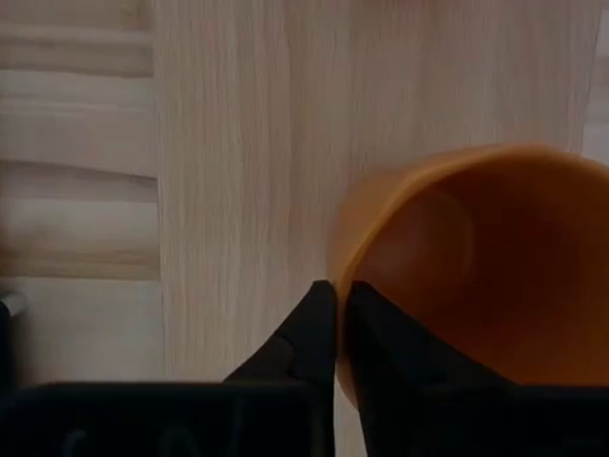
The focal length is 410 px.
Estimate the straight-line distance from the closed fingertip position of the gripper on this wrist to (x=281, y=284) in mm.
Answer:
91

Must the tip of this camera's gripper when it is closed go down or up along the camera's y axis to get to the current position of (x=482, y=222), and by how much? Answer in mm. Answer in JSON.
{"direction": "up", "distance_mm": 23}

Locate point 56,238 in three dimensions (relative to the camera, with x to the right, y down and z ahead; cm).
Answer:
(-14.3, 0.6, 23.4)

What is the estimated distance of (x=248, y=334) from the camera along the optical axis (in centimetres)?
20.2

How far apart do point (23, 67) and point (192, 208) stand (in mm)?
126

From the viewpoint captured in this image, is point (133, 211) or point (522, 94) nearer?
point (522, 94)

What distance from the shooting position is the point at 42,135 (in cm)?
22.3

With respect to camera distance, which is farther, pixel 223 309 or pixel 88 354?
pixel 88 354

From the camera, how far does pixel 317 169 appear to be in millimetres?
187

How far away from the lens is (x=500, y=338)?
0.145 metres

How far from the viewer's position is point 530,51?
17.9 cm

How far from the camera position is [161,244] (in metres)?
0.192

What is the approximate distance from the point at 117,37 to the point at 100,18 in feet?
0.040

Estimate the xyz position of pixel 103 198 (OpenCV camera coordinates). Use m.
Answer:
(-0.113, -0.017, 0.231)

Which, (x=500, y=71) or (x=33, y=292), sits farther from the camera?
(x=33, y=292)

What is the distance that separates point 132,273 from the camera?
23.9cm

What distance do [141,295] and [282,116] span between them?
0.453 ft

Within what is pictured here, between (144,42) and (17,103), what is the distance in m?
0.077

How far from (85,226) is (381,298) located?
0.202m

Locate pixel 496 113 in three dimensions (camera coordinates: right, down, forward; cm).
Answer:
(8.6, -5.1, 18.4)

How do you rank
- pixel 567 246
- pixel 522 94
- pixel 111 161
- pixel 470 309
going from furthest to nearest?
pixel 111 161
pixel 522 94
pixel 470 309
pixel 567 246

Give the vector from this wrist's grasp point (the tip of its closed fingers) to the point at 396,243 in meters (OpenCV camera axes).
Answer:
(0.029, -0.014, 0.065)

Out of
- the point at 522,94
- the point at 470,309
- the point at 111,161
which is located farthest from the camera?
the point at 111,161

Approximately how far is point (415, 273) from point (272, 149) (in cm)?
8.3

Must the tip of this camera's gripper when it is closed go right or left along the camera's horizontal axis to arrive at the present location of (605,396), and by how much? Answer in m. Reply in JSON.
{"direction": "right", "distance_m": 0.016}

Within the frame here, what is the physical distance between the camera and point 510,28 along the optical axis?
0.580 feet

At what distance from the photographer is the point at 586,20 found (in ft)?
0.582
